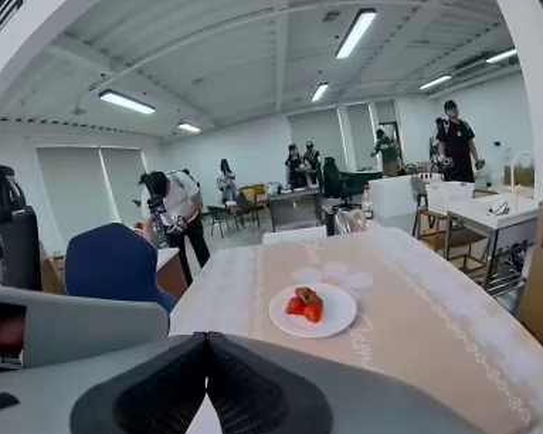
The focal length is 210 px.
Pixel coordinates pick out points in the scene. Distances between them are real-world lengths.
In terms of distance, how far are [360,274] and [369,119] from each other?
5.90 meters

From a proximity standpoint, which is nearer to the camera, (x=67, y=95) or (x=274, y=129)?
(x=67, y=95)

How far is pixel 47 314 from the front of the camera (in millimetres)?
46

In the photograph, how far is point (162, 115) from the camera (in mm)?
3885

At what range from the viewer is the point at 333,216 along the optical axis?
3.440ft

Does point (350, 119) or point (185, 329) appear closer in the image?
point (185, 329)

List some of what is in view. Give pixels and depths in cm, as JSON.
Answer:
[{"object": "distant plate", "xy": [335, 318], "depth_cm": 35.5}]

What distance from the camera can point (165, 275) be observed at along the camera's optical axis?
1.25m

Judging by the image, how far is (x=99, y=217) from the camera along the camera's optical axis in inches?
129.86

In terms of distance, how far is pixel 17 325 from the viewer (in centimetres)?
3.6

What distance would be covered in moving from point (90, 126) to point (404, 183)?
5.80 meters

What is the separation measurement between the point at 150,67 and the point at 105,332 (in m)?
3.42

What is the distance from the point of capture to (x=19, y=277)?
1.395 ft

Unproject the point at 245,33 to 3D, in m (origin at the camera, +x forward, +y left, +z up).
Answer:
(2.262, 0.172, 2.303)

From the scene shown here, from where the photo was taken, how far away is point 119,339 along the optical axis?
68 mm

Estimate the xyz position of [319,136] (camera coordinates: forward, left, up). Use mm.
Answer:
(5230, -1216, 1922)

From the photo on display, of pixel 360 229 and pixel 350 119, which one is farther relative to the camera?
pixel 350 119

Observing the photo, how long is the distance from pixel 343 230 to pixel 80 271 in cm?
133.3
